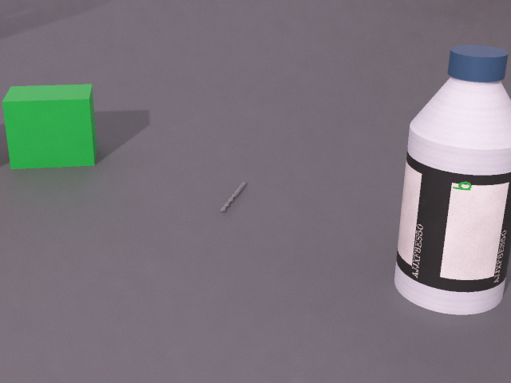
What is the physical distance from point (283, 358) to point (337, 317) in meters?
0.050

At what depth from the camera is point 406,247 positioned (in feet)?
1.405

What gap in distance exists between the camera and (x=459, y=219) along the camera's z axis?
0.399 metres

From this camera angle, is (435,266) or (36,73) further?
(36,73)

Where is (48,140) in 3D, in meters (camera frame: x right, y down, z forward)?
(-0.172, -0.043, 0.613)

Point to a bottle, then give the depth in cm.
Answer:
[458, 190], 39.3 cm

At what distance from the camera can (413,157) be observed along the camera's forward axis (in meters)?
0.409

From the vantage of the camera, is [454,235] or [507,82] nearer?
[454,235]

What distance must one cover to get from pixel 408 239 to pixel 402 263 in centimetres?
1.8

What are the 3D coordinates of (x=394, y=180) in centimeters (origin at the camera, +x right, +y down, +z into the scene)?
(11.4, -0.9, 60.5)

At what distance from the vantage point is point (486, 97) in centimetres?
38.7

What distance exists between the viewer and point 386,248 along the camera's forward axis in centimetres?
49.5

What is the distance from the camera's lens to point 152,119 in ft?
2.450

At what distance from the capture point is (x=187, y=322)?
1.349ft

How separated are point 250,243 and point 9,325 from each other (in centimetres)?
16.6

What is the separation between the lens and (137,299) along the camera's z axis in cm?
43.3

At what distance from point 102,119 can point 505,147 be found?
1.518 feet

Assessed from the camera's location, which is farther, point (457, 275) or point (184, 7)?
point (184, 7)
